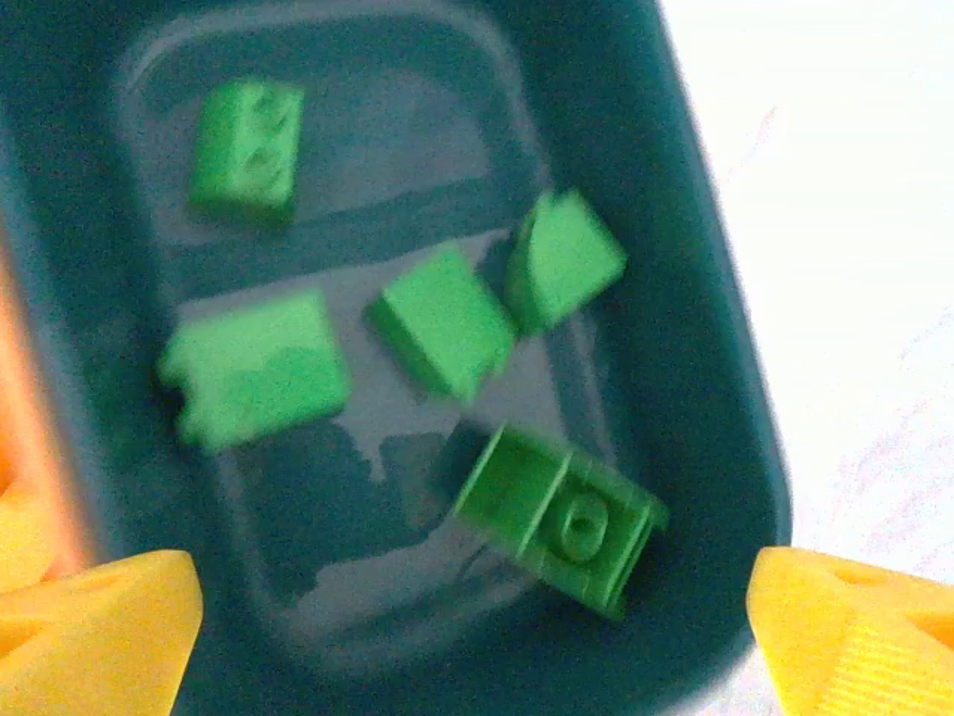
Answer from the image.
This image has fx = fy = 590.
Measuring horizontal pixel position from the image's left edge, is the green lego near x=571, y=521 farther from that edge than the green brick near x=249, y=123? Yes
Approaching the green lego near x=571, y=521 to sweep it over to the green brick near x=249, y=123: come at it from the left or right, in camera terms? Right
